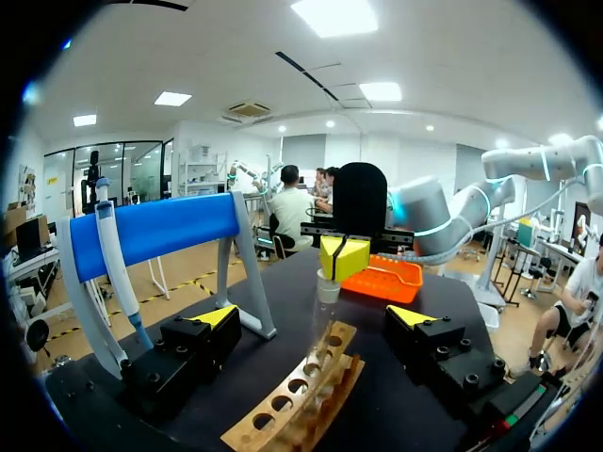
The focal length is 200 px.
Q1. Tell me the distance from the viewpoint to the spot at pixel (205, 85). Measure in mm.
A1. 2110 mm

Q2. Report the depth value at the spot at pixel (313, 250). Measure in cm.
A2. 83.7 cm

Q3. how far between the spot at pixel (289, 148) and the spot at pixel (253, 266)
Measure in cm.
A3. 642.8 cm

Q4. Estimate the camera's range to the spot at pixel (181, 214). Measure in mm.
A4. 227 mm

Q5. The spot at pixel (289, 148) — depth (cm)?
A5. 603.8 cm

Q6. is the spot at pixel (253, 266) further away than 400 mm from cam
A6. no

